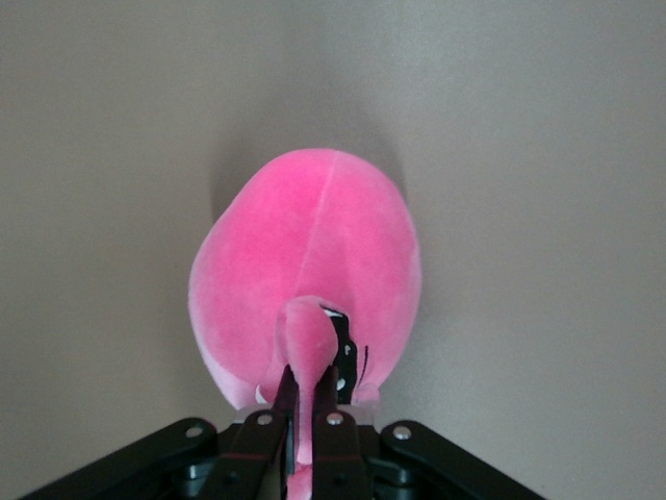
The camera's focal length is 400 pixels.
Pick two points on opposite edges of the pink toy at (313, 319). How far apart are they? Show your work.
Physical size ≈ 13.4 cm
Opposite edges: (204, 243), (389, 372)
Size in pixels = √((389 − 204)² + (372 − 243)²) = 226 px
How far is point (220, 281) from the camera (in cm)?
21.4
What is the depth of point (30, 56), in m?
0.32
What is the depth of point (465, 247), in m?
0.32
